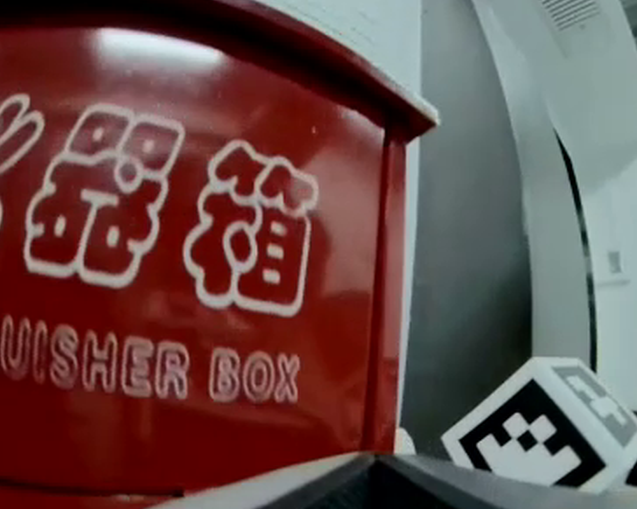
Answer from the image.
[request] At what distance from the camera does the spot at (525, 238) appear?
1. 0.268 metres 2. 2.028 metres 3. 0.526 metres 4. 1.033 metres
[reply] 1. 0.268 metres
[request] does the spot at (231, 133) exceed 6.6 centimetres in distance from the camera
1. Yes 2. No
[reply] 1. Yes
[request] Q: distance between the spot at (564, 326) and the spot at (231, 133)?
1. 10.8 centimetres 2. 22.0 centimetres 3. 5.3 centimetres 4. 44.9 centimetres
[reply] 4. 44.9 centimetres
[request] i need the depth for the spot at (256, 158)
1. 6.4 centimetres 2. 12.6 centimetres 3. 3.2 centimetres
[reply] 2. 12.6 centimetres
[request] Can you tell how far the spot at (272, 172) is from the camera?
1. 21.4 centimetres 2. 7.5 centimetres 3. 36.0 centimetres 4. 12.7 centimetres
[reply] 4. 12.7 centimetres
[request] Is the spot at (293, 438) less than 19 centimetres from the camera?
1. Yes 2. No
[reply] 1. Yes
